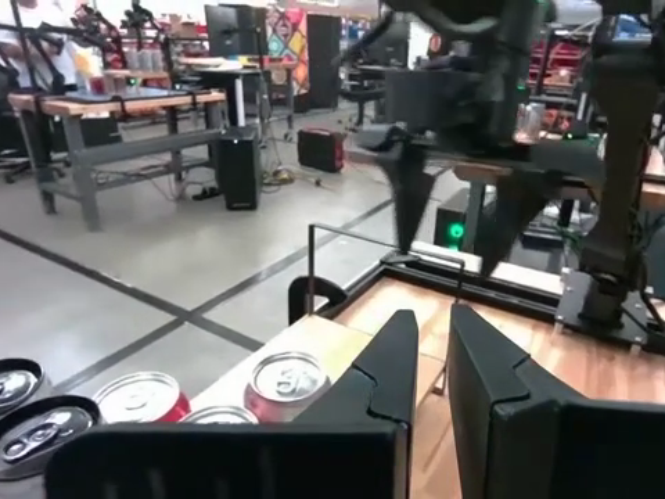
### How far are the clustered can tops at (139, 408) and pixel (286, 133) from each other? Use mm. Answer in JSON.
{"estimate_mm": 5828}

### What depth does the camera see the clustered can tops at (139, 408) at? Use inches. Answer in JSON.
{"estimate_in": 11.8}

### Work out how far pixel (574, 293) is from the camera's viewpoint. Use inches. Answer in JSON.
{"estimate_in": 27.9}

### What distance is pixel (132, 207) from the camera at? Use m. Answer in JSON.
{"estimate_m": 3.858}

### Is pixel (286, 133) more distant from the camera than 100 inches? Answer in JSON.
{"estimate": true}

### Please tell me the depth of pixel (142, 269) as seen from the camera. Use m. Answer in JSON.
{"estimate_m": 2.831}

